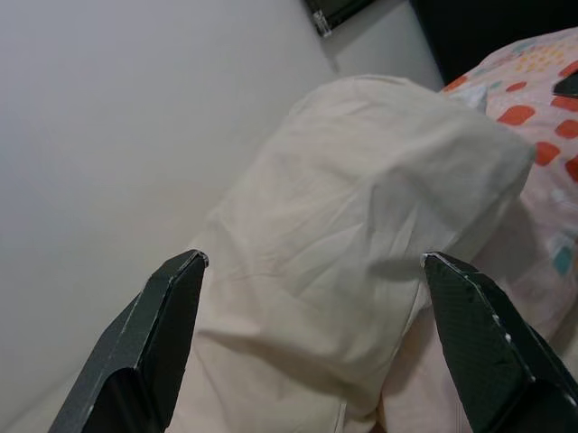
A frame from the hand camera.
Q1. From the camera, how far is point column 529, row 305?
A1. about 0.303m

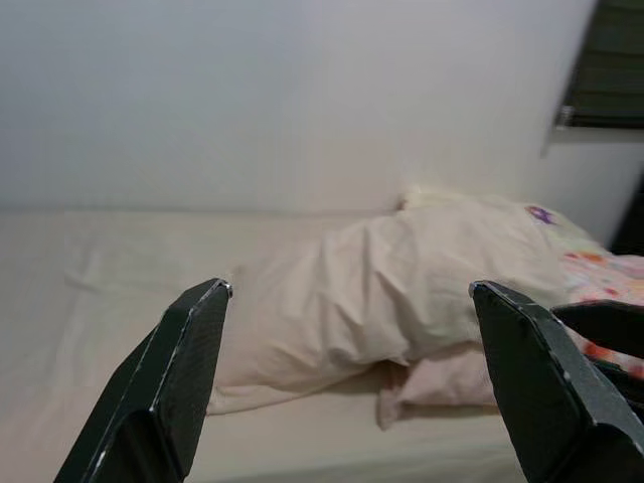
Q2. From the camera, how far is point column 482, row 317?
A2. about 0.108m

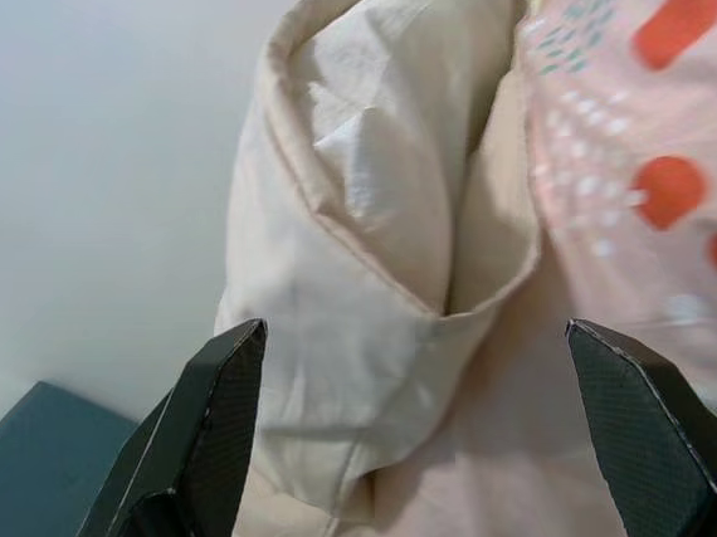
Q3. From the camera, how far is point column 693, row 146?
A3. about 0.181m

